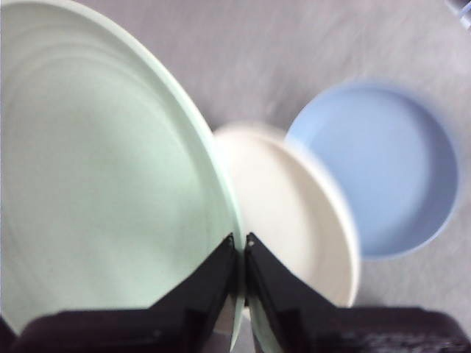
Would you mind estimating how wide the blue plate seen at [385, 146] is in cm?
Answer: About 12.3cm
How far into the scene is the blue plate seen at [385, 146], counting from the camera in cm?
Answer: About 37.5cm
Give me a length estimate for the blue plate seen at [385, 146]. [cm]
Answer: About 18.7cm
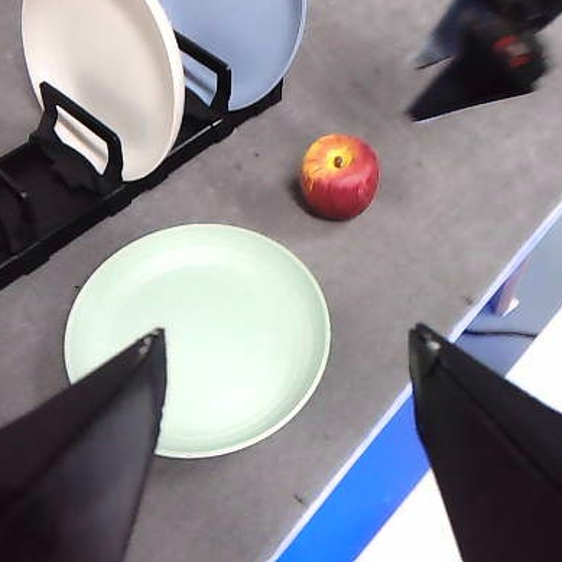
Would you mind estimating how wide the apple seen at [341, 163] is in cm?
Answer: About 6.8cm
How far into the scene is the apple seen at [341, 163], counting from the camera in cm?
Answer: About 57.1cm
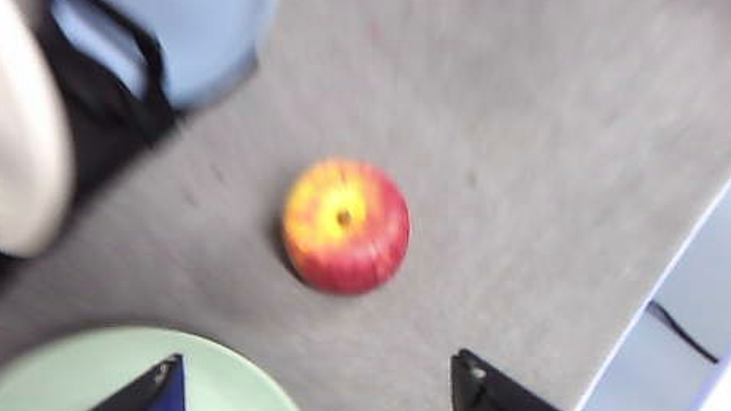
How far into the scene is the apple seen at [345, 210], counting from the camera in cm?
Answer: About 38.2cm
